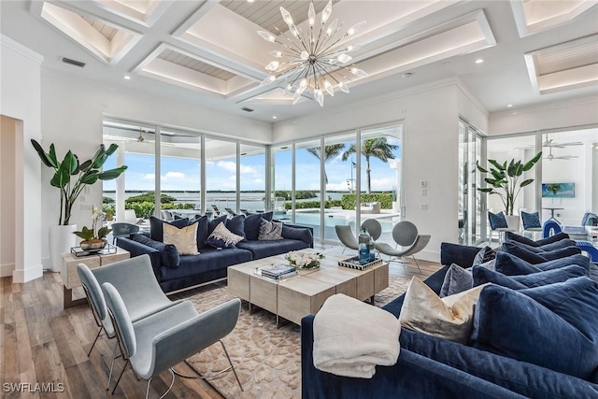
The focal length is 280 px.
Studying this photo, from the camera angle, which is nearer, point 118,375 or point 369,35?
point 118,375

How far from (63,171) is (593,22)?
755 centimetres

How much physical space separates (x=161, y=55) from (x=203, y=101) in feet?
4.62

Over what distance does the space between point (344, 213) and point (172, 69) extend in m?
4.92

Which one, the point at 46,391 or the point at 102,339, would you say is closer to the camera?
the point at 46,391

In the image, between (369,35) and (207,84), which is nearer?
(369,35)

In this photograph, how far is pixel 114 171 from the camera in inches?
198

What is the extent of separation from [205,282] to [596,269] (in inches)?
158

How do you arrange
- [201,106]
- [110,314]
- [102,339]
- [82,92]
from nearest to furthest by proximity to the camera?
[110,314] → [102,339] → [82,92] → [201,106]

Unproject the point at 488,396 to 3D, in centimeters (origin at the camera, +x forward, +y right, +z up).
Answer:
(92, 62, -64)

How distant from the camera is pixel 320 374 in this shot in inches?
54.3

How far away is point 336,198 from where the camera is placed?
290 inches

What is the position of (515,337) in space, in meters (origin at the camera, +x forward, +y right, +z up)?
(1.05, 0.80, -0.51)

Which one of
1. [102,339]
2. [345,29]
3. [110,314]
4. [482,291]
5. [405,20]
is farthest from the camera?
[345,29]

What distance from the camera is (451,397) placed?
3.30 feet

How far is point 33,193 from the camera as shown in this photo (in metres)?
4.31

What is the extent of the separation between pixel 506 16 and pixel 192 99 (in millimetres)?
5605

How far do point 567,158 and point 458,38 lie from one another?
4.71 metres

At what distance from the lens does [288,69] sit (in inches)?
147

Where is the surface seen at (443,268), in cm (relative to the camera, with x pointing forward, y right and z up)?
(303, 155, -74)

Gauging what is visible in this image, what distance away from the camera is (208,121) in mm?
6926

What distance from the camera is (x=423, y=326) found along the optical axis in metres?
1.27

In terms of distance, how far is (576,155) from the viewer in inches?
253
